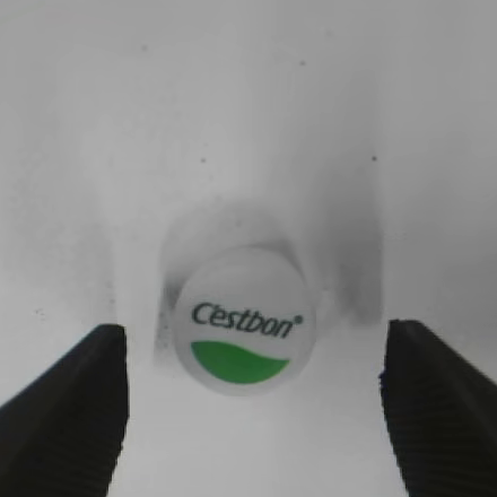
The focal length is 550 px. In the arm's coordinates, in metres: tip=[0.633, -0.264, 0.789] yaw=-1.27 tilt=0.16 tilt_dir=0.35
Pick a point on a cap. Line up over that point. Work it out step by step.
Cap: at (242, 321)
Spot straight below the gripper: (259, 365)
Error right in the image ≈ -0.004 m
Error up in the image ≈ 0.014 m
Image right, in the arm's axes = (cos(yaw), sin(yaw)) = (cos(-1.27), sin(-1.27)) = (0.296, -0.955)
Image up, in the arm's axes = (-sin(yaw), cos(yaw)) = (0.955, 0.296)
Move = error right · image right + error up · image up = -0.004 · (0.296, -0.955) + 0.014 · (0.955, 0.296) = (0.012, 0.008) m
New position = tip + move = (0.633, -0.264) + (0.012, 0.008) = (0.645, -0.256) m
Length of the move = √(0.012² + 0.008²) = 0.014 m
Lined up to begin with (within 0.02 m)? 0.014 < 0.02, so yes
